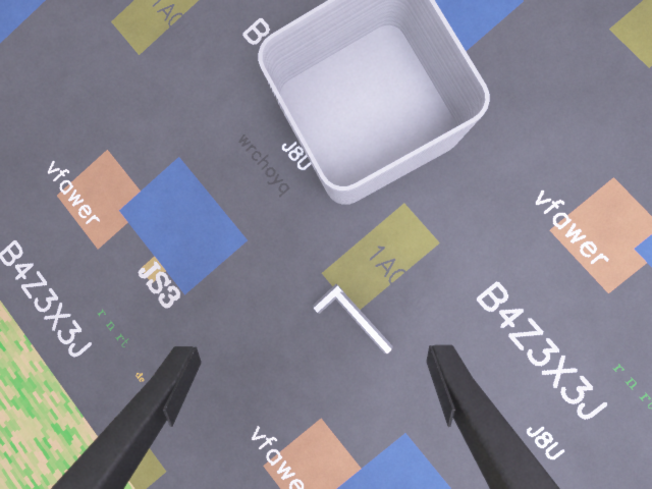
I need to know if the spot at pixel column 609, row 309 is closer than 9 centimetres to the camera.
no
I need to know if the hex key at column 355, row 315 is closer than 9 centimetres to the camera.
no
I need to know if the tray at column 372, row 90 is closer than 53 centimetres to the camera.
yes
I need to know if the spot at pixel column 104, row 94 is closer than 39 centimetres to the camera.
yes
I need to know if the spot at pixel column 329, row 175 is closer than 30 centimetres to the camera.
yes
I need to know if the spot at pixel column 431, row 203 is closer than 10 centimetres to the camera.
no
